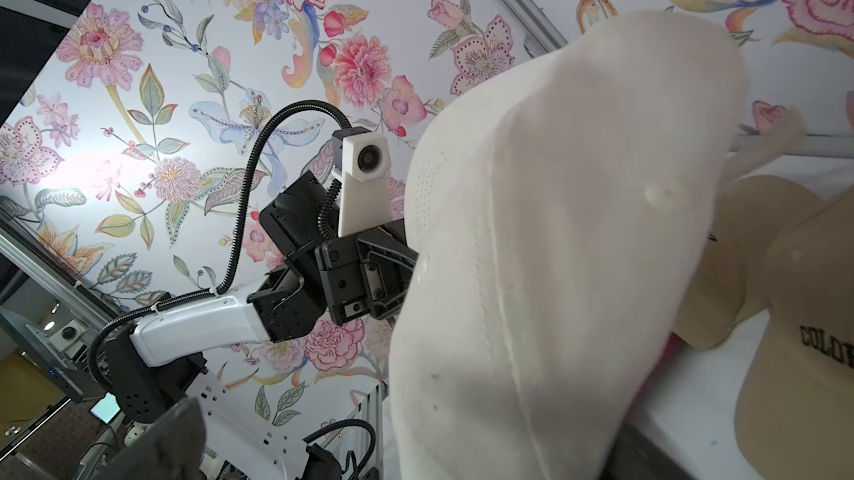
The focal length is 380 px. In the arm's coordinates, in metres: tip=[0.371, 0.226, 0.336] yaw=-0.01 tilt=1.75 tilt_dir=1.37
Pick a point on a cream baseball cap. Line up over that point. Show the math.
Cream baseball cap: pixel (842, 399)
Where the gripper would land: (391, 422)
Offset right in the picture ≈ 0.145 m
Offset up in the picture ≈ 0.151 m
Picture right, in the arm's axes = (cos(yaw), sin(yaw)) = (cos(-0.01), sin(-0.01)) = (1.000, -0.010)
Picture up, in the arm's axes = (-sin(yaw), cos(yaw)) = (0.010, 1.000)
Move = offset right × picture right + offset up × picture up = 0.145 × (1.000, -0.010) + 0.151 × (0.010, 1.000) = (0.147, 0.150) m
Target = tip + move = (0.371, 0.226) + (0.147, 0.150) = (0.518, 0.376) m
Distance to move = √(0.147² + 0.150²) = 0.210 m
Lined up already (within 0.02 m)? 0.210 ≥ 0.02, so no
